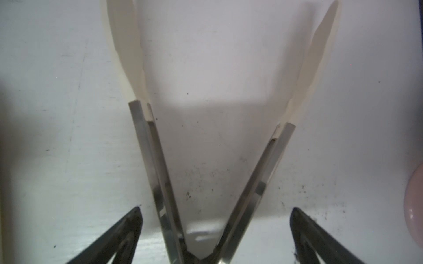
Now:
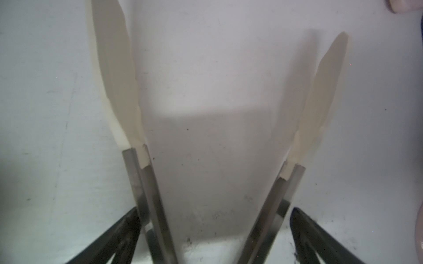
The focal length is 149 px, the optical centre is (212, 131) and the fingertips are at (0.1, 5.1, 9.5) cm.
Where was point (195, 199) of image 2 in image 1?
[194, 158]
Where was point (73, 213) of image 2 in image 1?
[85, 164]
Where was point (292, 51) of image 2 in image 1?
[289, 24]
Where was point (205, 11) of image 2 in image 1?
out of view
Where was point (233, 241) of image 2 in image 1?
[228, 197]
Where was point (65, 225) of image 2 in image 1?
[79, 175]
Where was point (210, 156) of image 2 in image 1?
[208, 119]
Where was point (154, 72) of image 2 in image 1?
[157, 40]
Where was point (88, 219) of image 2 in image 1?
[98, 170]
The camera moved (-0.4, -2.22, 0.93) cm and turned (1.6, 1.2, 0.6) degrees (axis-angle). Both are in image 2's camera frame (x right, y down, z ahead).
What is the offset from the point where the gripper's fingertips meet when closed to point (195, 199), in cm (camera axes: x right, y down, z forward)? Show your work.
Match in image 1: (194, 158)
Lens distortion: small
Corrected for the turn = (194, 158) rotated by (-1.6, -1.2, -0.6) degrees = (191, 163)
Parallax in y = 163 - 199 = -36 px
Pixels from centre = 163 - 131 = 32 px
Depth = (focal length × move down - pixels from centre × move ahead) / parallax = (149 × (-2.22) - 32 × 0.93) / (-36) = (-330.78 - 29.76) / (-36) = -360.54 / (-36) = 10.0 cm
Right of the camera ≈ -1.2 cm
Down from the camera ≈ 4.3 cm
From the fingertips = (right, down, depth) - fingertips = (-1.2, 4.3, 10.0) - (0.1, 5.1, 9.5) = (-1.3, -0.8, 0.5) cm
Between the fingers? maybe
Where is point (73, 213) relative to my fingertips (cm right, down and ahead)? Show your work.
Match in image 1: (85, 164)
Lens distortion: small
Corrected for the turn = (85, 164) rotated by (-1.6, -1.2, -0.6) degrees = (79, 170)
Parallax in y = 170 - 213 = -43 px
Pixels from centre = 170 - 131 = 39 px
Depth = (focal length × move down - pixels from centre × move ahead) / parallax = (149 × (-2.22) - 39 × 0.93) / (-43) = (-330.78 - 36.27) / (-43) = -367.05 / (-43) = 8.5 cm
Right of the camera ≈ -8.0 cm
Down from the camera ≈ 4.4 cm
From the fingertips = (right, down, depth) - fingertips = (-8.0, 4.4, 8.5) - (0.1, 5.1, 9.5) = (-8.1, -0.7, -1.0) cm
Between the fingers? no
